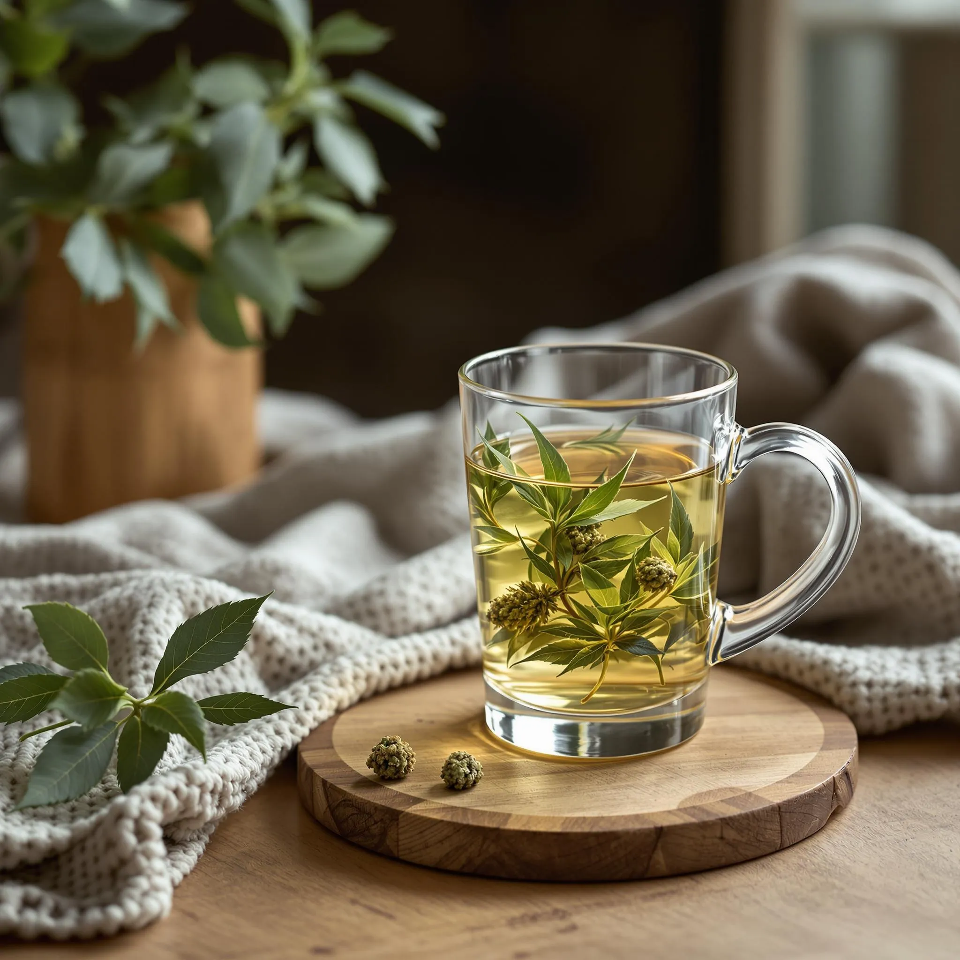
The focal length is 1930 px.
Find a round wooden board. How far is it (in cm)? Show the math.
Position in the image: (587, 802)
Edges: (303, 794), (855, 778)
Size in pixels = √((855 − 303)² + (794 − 778)²) = 552 px
Actual size ≈ 16.3 cm
Distance = focal length × actual size ÷ size in pixels = 1930 × 16.3 ÷ 552 = 57.0 cm
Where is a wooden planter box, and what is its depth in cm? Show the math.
Position in the image: (130, 393)
Edges: (63, 223), (155, 496)
Size in pixels = √((155 − 63)² + (496 − 223)²) = 288 px
Actual size ≈ 12.4 cm
Distance = focal length × actual size ÷ size in pixels = 1930 × 12.4 ÷ 288 = 83.1 cm
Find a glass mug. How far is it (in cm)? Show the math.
Position in the image: (618, 538)
Edges: (607, 754), (630, 343)
Size in pixels = √((630 − 607)² + (754 − 343)²) = 412 px
Actual size ≈ 12.6 cm
Distance = focal length × actual size ÷ size in pixels = 1930 × 12.6 ÷ 412 = 59.0 cm
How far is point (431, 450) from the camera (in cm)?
79.3
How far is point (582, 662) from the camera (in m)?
0.58
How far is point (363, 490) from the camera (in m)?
0.81
